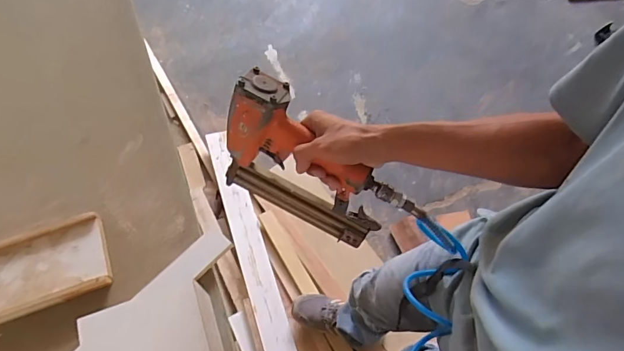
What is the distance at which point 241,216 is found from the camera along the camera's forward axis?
141.4 centimetres

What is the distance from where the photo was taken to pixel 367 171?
1.734ft

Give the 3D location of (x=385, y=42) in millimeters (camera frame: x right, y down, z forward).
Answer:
(328, -594, 1898)

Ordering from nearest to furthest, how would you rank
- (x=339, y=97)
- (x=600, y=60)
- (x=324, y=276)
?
(x=600, y=60) → (x=324, y=276) → (x=339, y=97)

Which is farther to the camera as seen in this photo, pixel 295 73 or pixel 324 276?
pixel 295 73

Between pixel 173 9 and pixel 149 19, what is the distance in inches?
4.69

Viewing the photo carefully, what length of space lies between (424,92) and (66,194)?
4.842 feet

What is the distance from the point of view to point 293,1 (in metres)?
1.888

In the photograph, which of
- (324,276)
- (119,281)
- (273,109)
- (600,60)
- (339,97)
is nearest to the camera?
(600,60)

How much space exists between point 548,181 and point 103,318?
0.537 m

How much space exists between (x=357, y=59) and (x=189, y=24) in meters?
0.749

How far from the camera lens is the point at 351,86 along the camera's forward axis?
1.765 m

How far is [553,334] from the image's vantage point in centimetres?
34.7

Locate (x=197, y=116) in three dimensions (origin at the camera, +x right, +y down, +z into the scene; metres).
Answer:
(-0.471, -0.242, 1.757)

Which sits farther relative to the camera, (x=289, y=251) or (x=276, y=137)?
(x=289, y=251)

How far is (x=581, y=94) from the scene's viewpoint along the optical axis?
38.3 cm

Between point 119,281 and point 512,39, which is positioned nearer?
point 119,281

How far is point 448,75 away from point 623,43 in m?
1.586

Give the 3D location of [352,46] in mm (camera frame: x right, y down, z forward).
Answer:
(177, -568, 1871)

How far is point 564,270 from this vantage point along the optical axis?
336 mm

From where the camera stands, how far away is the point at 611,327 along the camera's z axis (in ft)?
0.913

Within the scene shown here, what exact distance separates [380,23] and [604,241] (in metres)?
1.822

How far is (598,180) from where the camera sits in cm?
31.4
